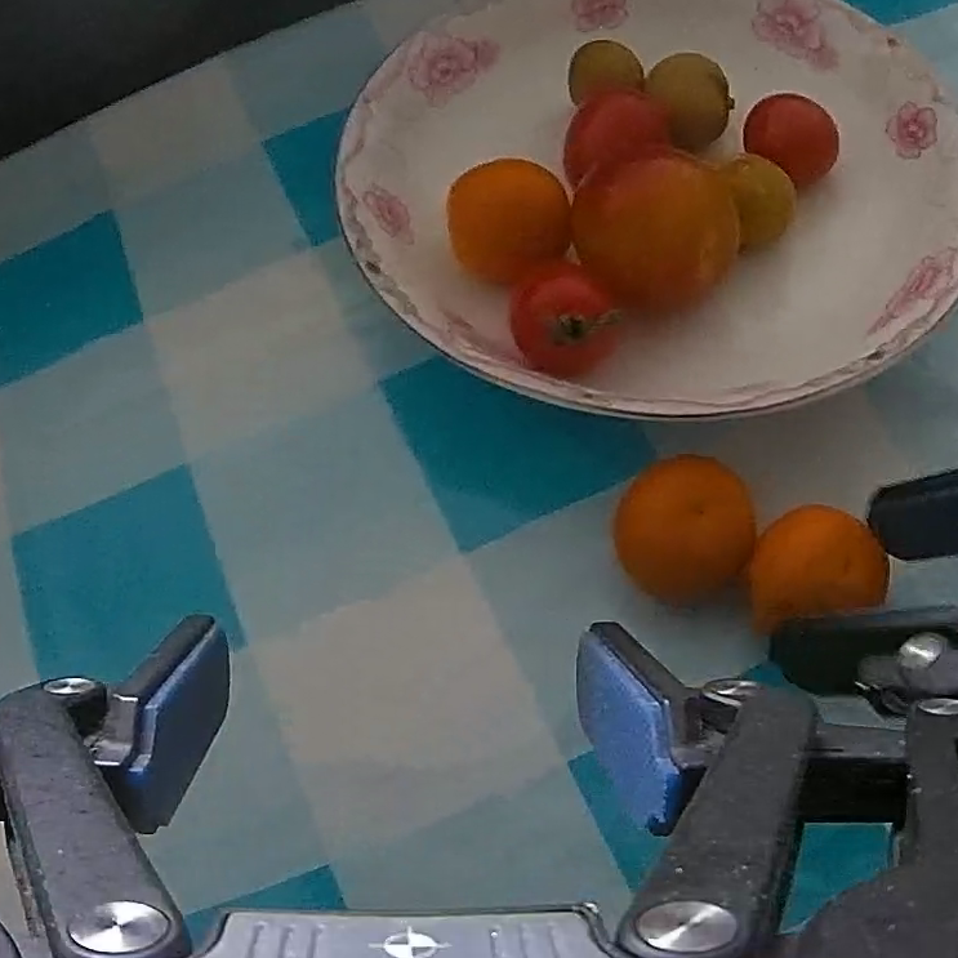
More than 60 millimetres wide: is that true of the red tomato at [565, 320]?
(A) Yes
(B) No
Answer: B
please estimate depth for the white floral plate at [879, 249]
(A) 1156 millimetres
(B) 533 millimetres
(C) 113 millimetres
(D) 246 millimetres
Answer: D
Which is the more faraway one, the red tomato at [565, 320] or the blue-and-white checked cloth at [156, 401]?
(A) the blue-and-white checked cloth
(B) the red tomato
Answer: A
